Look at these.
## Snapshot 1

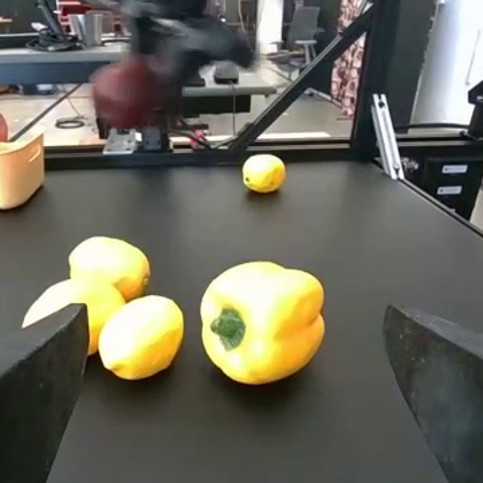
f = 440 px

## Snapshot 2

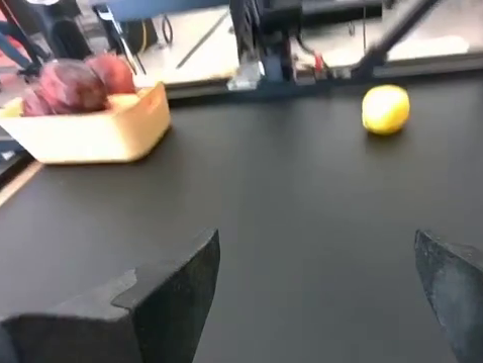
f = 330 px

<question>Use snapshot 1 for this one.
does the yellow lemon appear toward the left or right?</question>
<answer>Left.</answer>
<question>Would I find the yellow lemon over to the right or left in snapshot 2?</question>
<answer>Right.</answer>
